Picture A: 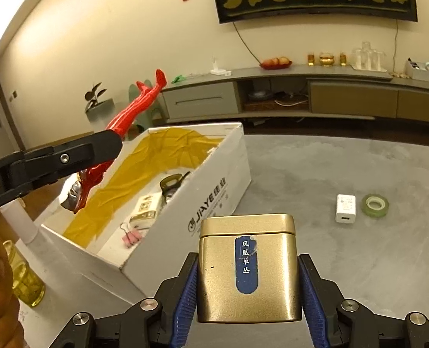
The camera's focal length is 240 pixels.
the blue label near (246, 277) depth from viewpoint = 94 mm.
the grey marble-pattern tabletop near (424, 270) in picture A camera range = 202 mm.
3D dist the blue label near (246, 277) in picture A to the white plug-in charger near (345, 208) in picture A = 285 mm.
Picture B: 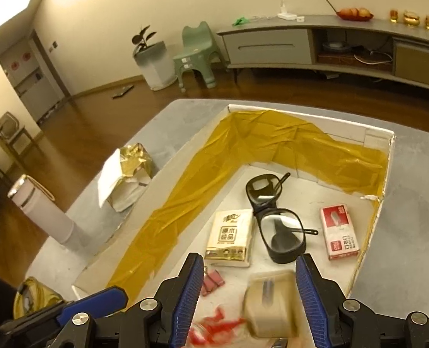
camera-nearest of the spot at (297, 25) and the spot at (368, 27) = The spot at (368, 27).
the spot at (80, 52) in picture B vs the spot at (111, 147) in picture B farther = The spot at (80, 52) in picture B.
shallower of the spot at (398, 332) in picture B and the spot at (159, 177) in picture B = The spot at (398, 332) in picture B.
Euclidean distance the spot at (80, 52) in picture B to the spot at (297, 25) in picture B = 3538 mm.
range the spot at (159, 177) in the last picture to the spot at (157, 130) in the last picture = 385 mm.
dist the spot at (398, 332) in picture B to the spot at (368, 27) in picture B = 1398 mm.
